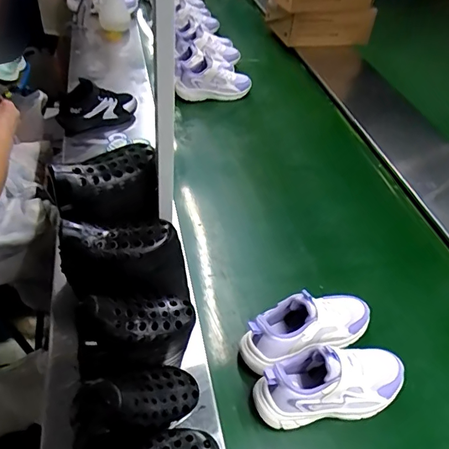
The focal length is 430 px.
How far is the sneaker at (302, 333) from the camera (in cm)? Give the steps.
Edges: (239, 348), (368, 305)
Real size across the line of sight ≈ 22.2 cm
Apparent size = sqrt((368 - 239)^2 + (348 - 305)^2) = 136 px
Depth = focal length * real size / apparent size = 430 * 22.2 / 136 = 70.2 cm
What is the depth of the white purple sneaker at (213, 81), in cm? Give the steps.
Edges: (175, 83), (251, 81)
Real size across the line of sight ≈ 23.2 cm
Apparent size = sqrt((251 - 175)^2 + (83 - 81)^2) = 76 px
Depth = focal length * real size / apparent size = 430 * 23.2 / 76 = 131.3 cm
